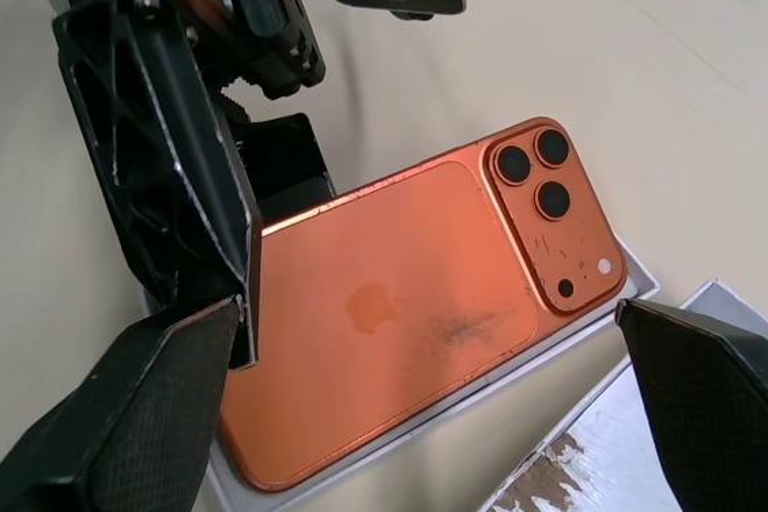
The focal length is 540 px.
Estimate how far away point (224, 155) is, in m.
0.105
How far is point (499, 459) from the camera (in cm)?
19.2
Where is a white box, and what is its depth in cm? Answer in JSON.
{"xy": [249, 508], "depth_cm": 18.1}
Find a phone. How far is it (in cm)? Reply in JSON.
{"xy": [433, 274], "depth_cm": 19.9}
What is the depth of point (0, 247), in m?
0.225
